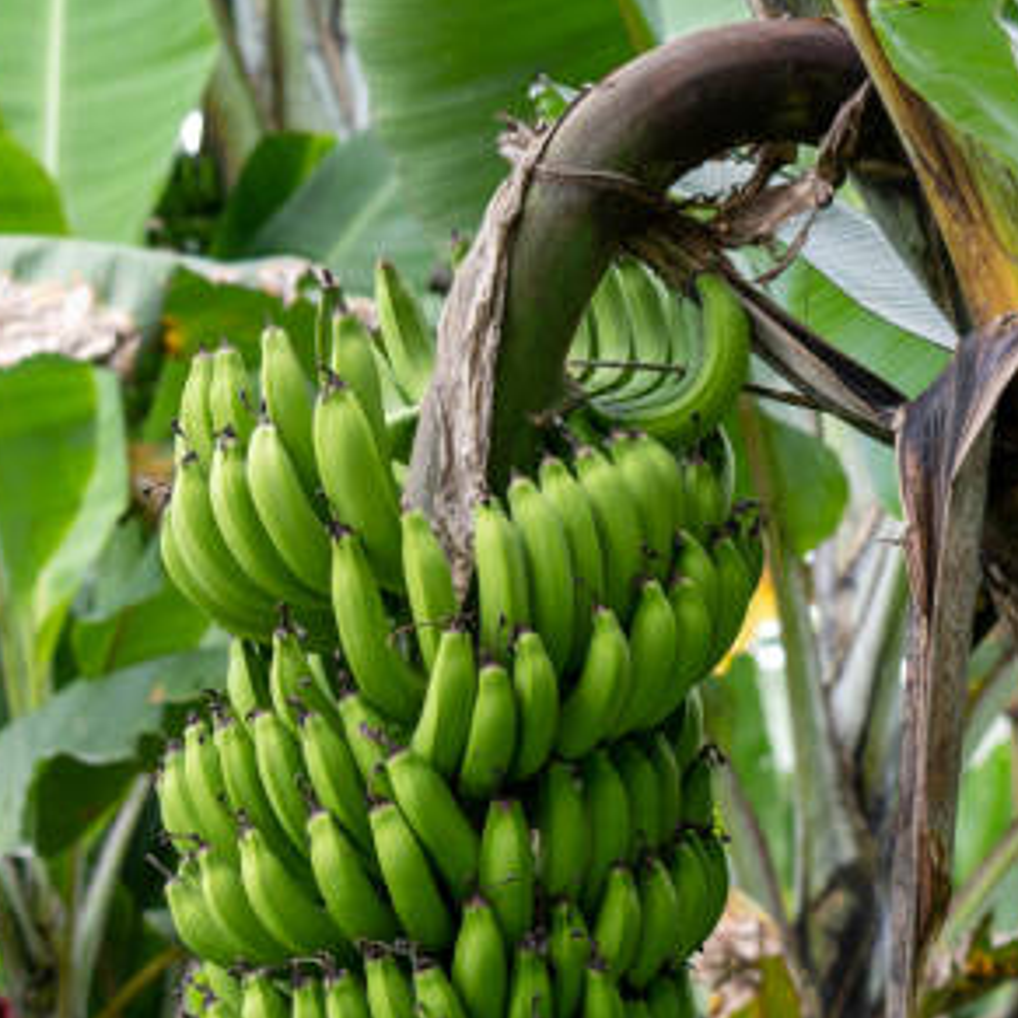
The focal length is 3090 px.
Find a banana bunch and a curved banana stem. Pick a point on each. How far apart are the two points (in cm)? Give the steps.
Banana bunch: pixel (463, 1002), depth ≈ 202.9 cm
Curved banana stem: pixel (592, 225), depth ≈ 201.1 cm
Gap in the image plane ≈ 51.4 cm
Depth gap = 202.9 - 201.1 = 1.8 cm
Distance = √(gap in the image plane² + depth gap²) = √(51.4² + 1.8²) = 51.4 cm
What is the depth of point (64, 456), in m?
3.543
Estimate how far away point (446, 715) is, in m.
2.009
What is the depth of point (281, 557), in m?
2.098
